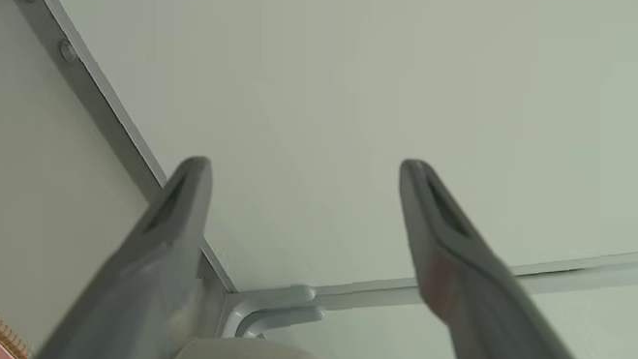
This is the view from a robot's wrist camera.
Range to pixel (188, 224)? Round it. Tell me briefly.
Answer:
Depth: 9 centimeters.
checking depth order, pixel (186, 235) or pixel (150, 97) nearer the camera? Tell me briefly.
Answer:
Pixel (186, 235) is in front.
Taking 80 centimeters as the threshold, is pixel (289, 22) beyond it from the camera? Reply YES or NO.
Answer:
NO
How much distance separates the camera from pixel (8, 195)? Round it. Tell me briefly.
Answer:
Roughly 57 centimeters from the viewpoint.
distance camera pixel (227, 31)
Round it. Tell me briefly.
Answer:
I'd say 60 centimeters.
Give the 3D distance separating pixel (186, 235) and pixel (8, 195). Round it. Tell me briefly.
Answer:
Best guess: 61 centimeters.
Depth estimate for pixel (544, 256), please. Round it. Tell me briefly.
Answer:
Close to 84 centimeters.
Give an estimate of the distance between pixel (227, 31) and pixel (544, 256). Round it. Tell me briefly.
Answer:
They're about 65 centimeters apart.
